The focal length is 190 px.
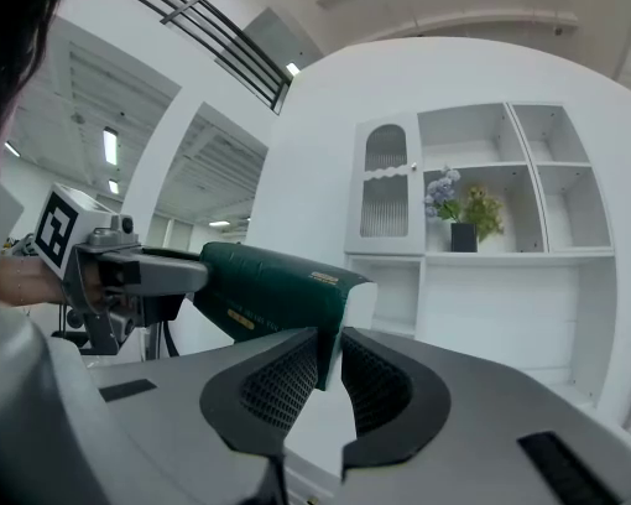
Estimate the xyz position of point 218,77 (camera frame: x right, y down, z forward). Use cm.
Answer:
(-94.0, -154.6, 119.6)

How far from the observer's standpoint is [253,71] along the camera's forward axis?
5.340 feet

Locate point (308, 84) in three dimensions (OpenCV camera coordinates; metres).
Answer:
(-0.129, -1.920, 1.676)

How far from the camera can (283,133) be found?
1.679 m

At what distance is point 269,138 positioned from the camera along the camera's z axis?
1.772m

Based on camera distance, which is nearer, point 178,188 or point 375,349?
point 375,349

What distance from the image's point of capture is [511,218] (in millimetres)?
520

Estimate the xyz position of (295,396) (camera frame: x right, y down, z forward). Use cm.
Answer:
(-1.3, 8.0, 9.2)

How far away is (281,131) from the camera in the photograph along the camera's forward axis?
1.710m

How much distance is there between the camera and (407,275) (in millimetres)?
790

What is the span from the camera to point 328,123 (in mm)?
1308

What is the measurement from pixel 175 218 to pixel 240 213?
3247mm

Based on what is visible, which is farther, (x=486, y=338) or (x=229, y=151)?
(x=229, y=151)

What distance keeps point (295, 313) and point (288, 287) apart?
0.68 inches

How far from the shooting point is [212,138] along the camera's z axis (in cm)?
176.6

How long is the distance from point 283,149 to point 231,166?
136.9 cm

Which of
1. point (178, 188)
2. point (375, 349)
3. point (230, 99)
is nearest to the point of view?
point (375, 349)

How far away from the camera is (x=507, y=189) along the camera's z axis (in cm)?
49.4

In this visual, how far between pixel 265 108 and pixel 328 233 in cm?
167.2

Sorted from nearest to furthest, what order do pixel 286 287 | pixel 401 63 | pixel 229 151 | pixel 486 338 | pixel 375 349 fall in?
pixel 375 349 → pixel 286 287 → pixel 486 338 → pixel 401 63 → pixel 229 151

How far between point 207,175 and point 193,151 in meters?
0.921

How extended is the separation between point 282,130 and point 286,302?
2072 millimetres

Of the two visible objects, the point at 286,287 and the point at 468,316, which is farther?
the point at 468,316
